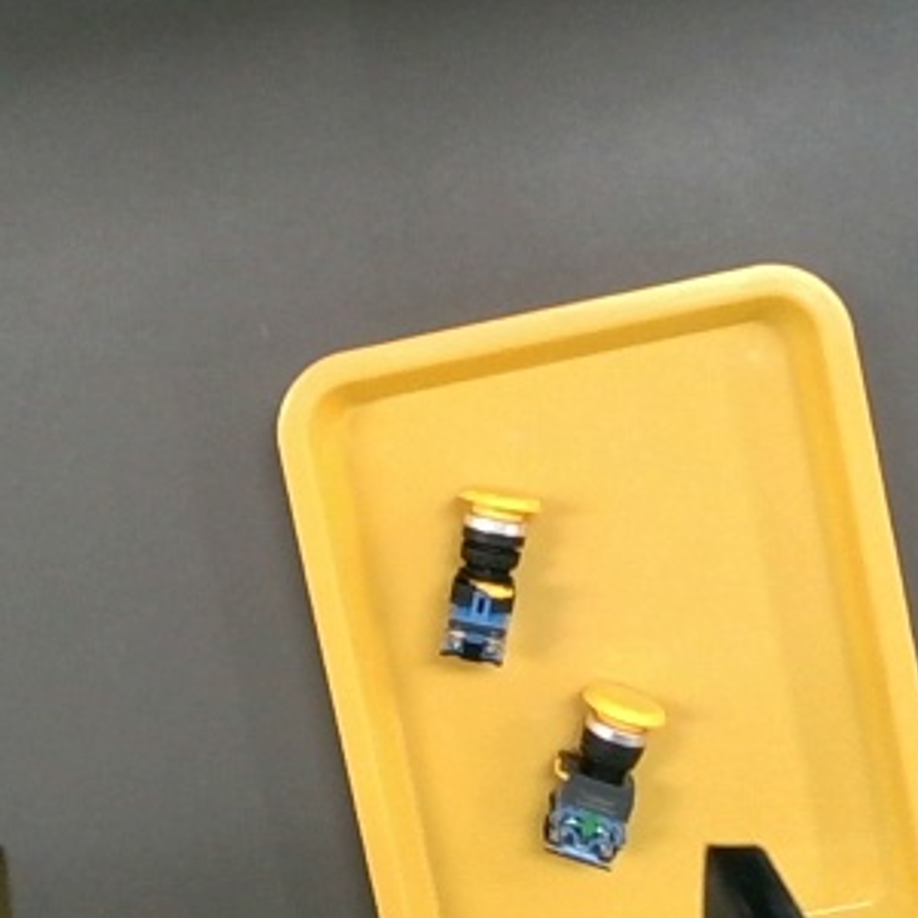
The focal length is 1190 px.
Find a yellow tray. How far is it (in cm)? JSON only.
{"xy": [712, 556], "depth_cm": 56.5}
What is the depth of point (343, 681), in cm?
55.6
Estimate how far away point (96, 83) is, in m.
0.583
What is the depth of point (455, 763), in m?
0.580
